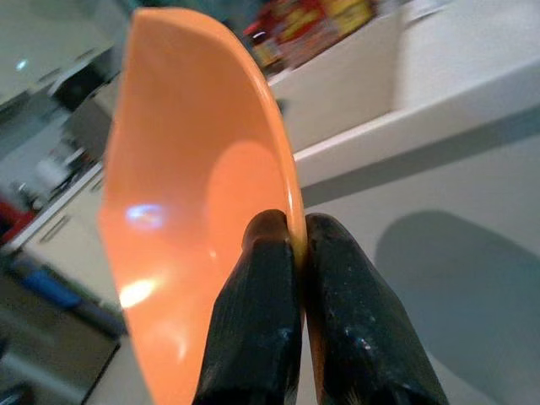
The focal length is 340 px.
**Could you check if the surface at (351, 274) is closer to the camera than 3.3 inches? Answer yes or no.**
yes

**What's the camera depth reading for the surface at (407, 143)? No need to be exact. Don't use digits.**
eleven inches

**Could you estimate how far the surface at (450, 92) is from the camera? No need to be exact. Don't use digits.**
ten inches

**What's the straight distance from the surface at (407, 143) over to the surface at (373, 51)? No need to be exact. Don't use digits.**
ten inches

**How far off is the surface at (299, 218) from whoever took this picture? No need to be exact. Don't use digits.**
three inches

**Estimate the camera's range to the surface at (373, 51). No need to be exact. Don't use digits.**
eighteen inches

**Please tell me the depth of the surface at (420, 73) as seen from the camera. No need to be exact. Don't use digits.**
thirteen inches

**How far back from the lens is the surface at (442, 148)? No need to be exact. Don't use digits.**
eleven inches

